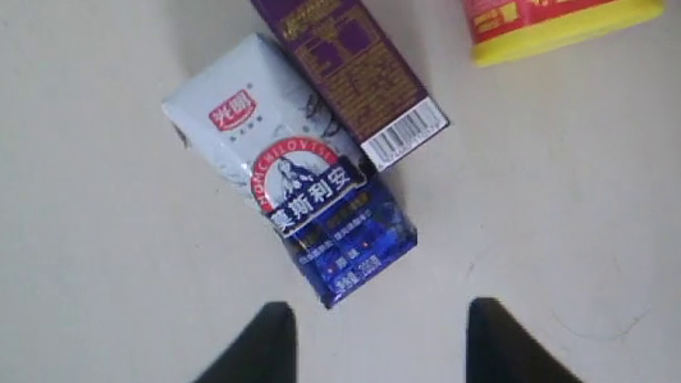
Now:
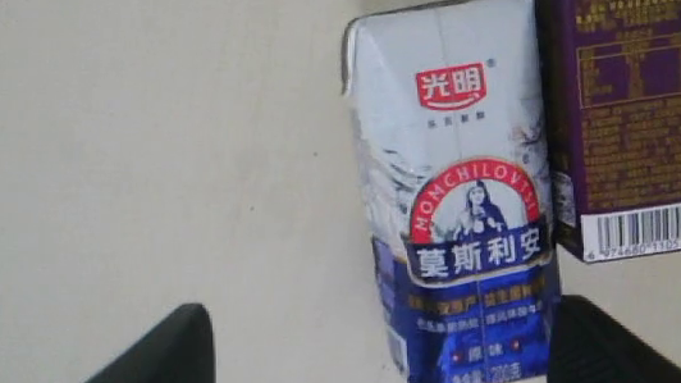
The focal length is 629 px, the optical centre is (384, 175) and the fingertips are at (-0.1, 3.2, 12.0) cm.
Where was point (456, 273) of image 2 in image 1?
[299, 219]
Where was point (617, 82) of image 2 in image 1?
[331, 57]
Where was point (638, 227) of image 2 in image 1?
[397, 134]
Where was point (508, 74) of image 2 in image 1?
[265, 86]
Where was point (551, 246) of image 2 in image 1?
[362, 172]
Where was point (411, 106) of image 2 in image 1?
[216, 134]
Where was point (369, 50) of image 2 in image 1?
[176, 114]
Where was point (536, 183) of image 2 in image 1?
[325, 140]
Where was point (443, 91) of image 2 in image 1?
[229, 116]
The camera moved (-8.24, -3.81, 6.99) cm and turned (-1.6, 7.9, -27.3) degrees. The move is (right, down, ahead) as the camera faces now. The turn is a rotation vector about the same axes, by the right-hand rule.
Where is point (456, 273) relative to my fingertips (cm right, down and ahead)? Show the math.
Same point in image 1: (299, 219)
Lens distortion: small
With the camera's turn undone = (299, 219) rotated by (1.6, -7.9, 27.3) degrees = (205, 137)
Parallax in x = 205 - 456 = -251 px
Pixels from centre = 205 - 384 = -179 px
Depth = (focal length * move right - pixels from centre * move ahead) / parallax = (629 * (-8.24) - (-179) * 6.99) / (-251) = (-5182.96 - (-1251.21)) / (-251) = -3931.75 / (-251) = 15.7 cm
Right of the camera = (x - centre x) * depth / focal length = (456 - 384) * 15.7 / 629 = 1.8 cm
Down from the camera = (y - centre y) * depth / focal length = (273 - 175) * 15.7 / 629 = 2.4 cm
Offset = (right, down, depth) - fingertips = (1.8, 2.4, 15.7) - (-0.1, 3.2, 12.0) = (1.9, -0.8, 3.7) cm
Between the fingers? no
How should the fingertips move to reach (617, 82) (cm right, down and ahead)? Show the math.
Same point in image 1: (331, 57)
Lens distortion: small
With the camera's turn undone = (331, 57) rotated by (1.6, -7.9, 27.3) degrees = (311, 5)
Parallax in x = 311 - 617 = -306 px
Pixels from centre = 311 - 384 = -73 px
Depth = (focal length * move right - pixels from centre * move ahead) / parallax = (629 * (-8.24) - (-73) * 6.99) / (-306) = (-5182.96 - (-510.27)) / (-306) = -4672.69 / (-306) = 15.3 cm
Right of the camera = (x - centre x) * depth / focal length = (617 - 384) * 15.3 / 629 = 5.7 cm
Down from the camera = (y - centre y) * depth / focal length = (82 - 175) * 15.3 / 629 = -2.3 cm
Offset = (right, down, depth) - fingertips = (5.7, -2.3, 15.3) - (-0.1, 3.2, 12.0) = (5.8, -5.5, 3.3) cm
Between the fingers? no
